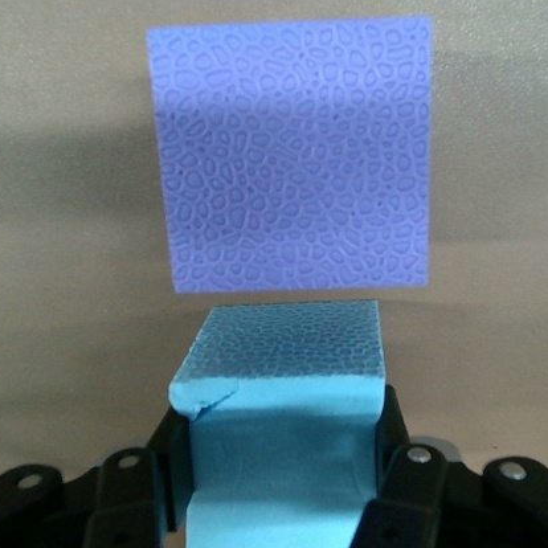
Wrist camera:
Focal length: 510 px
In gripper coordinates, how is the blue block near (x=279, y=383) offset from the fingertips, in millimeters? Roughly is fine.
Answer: Approximately 1 millimetre left, 23 millimetres up and 26 millimetres back.
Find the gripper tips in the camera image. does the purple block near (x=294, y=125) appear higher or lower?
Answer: The purple block near (x=294, y=125) is higher in the camera image.
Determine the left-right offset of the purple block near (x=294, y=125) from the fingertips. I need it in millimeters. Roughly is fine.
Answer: Just about 4 millimetres right.
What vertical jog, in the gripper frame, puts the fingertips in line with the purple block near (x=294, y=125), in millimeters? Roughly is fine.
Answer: It's 88 millimetres up.
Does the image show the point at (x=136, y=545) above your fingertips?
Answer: No.
